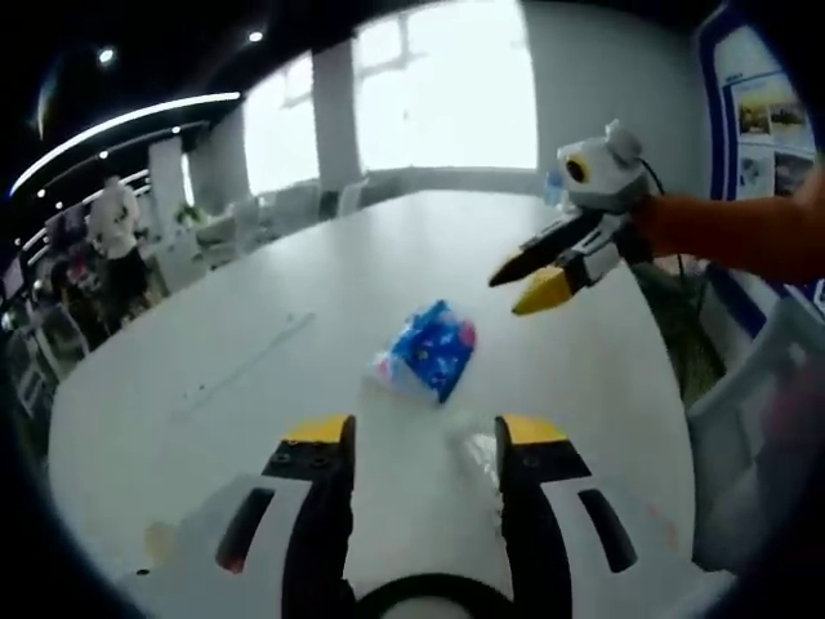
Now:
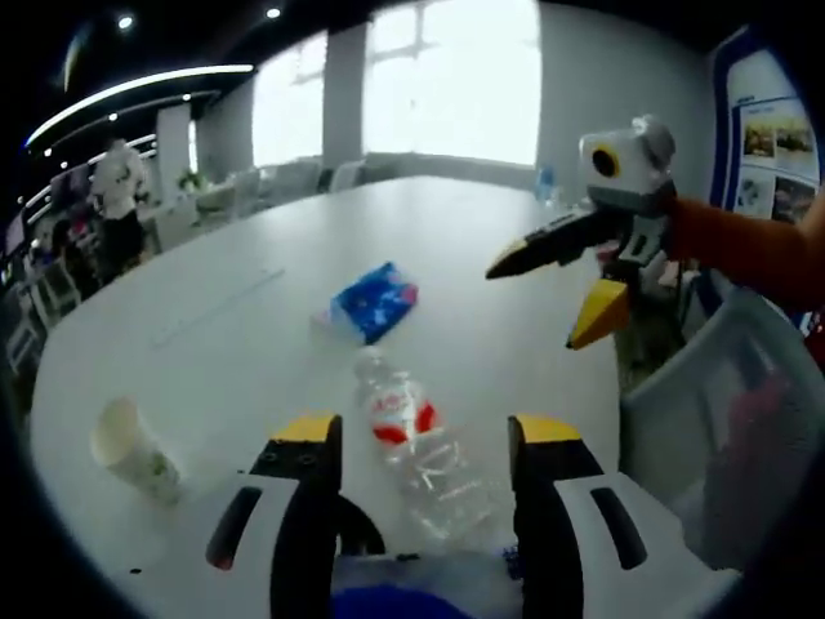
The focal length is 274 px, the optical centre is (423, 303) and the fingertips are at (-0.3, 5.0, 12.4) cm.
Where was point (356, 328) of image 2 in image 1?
[425, 386]
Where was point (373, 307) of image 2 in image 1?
[435, 356]
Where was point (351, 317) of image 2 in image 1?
[416, 374]
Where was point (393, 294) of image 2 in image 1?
[451, 337]
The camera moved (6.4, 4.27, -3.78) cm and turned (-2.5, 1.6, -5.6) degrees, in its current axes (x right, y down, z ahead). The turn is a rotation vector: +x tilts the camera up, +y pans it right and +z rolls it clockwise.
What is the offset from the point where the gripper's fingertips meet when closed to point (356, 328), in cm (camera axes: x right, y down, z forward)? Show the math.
Match in image 1: (425, 386)
Lens distortion: small
Corrected for the turn = (425, 386) rotated by (2.5, -1.6, 5.6) degrees = (410, 373)
Shift in x = 410 - 356 = 54 px
Pixels from centre = 410 - 423 = -13 px
Depth = (focal length × move right - pixels from centre × move ahead) / shift = (274 × 6.4 - (-13) × (-3.78)) / 54 = (1753.6 - 49.14) / 54 = 1704.46 / 54 = 31.6 cm
Right of the camera ≈ -7.9 cm
Down from the camera ≈ 2.9 cm
From the fingertips = (right, down, depth) - fingertips = (-7.9, 2.9, 31.6) - (-0.3, 5.0, 12.4) = (-7.6, -2.1, 19.2) cm
Would the fingertips close on that exact spot? no
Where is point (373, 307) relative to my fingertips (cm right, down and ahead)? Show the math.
Match in image 1: (435, 356)
Lens distortion: small
Corrected for the turn = (435, 356) rotated by (2.5, -1.6, 5.6) degrees = (423, 344)
Shift in x = 423 - 373 = 50 px
Pixels from centre = 423 - 423 = 0 px
Depth = (focal length × move right - pixels from centre × move ahead) / shift = (274 × 6.4 - 0 × (-3.78)) / 50 = (1753.6 - 0) / 50 = 1753.6 / 50 = 35.1 cm
Right of the camera = (x - centre x) × depth / focal length = (373 - 423) × 35.1 / 274 = -6.4 cm
Down from the camera = (y - centre y) × depth / focal length = (307 - 303) × 35.1 / 274 = 0.5 cm
From the fingertips = (right, down, depth) - fingertips = (-6.4, 0.5, 35.1) - (-0.3, 5.0, 12.4) = (-6.1, -4.5, 22.7) cm
Would the fingertips close on that exact spot? no
